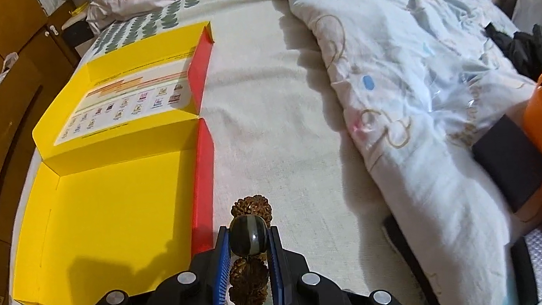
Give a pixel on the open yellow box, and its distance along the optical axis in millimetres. (110, 219), 283 mm
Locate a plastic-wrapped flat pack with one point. I'd need a view that shows the plastic-wrapped flat pack, and this one doesn't.
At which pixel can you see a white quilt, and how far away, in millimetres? (405, 63), 248 mm
